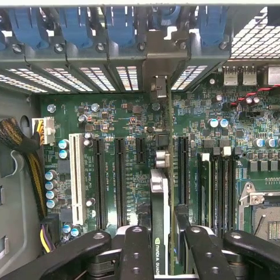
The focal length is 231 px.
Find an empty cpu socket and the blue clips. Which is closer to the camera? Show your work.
Empty cpu socket: at (276, 224), depth ≈ 23.5 cm
Blue clips: at (76, 26), depth ≈ 9.9 cm
Comparison: 9.9 < 23.5
Answer: blue clips
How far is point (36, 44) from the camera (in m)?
0.104
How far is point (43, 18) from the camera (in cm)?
10.4
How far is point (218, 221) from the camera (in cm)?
23.2
